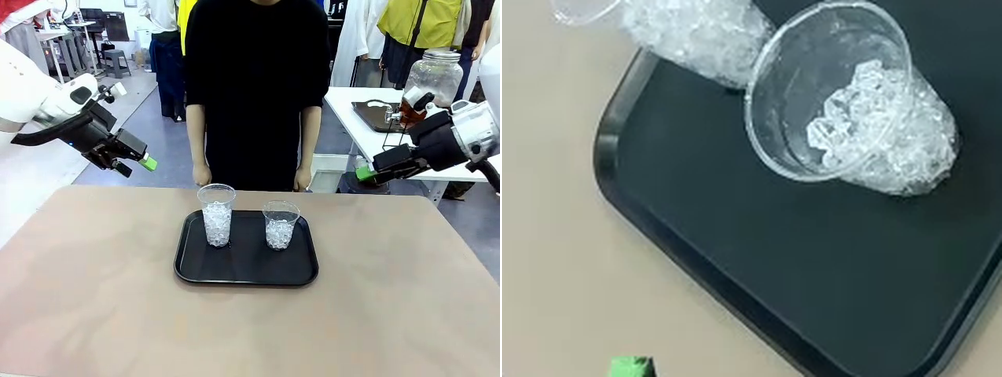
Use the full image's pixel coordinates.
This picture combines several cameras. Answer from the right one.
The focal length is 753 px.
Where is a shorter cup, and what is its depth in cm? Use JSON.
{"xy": [866, 121], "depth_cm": 37.3}
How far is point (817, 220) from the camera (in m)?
0.472
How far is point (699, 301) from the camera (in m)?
0.519
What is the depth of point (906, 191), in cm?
41.1
